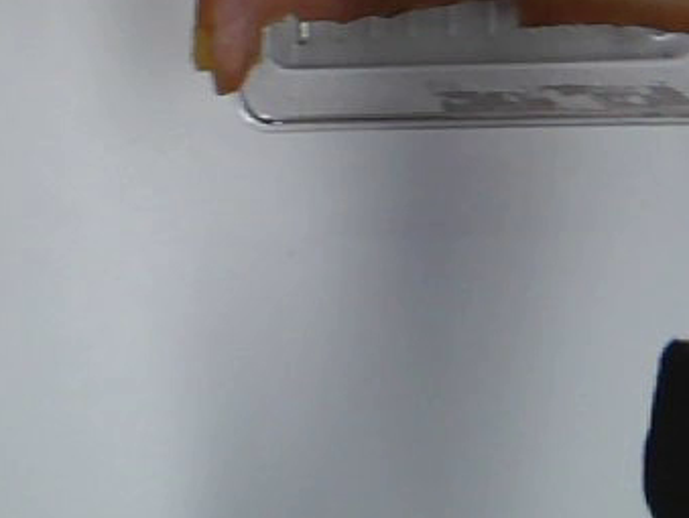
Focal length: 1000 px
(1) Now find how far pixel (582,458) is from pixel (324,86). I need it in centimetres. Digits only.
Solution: 14.0
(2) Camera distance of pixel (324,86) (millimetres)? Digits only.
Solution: 283
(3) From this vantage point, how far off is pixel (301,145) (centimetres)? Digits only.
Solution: 28.9
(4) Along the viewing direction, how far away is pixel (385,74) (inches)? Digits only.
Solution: 11.2
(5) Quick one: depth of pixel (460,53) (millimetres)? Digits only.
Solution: 282
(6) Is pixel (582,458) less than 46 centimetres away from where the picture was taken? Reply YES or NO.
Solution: YES
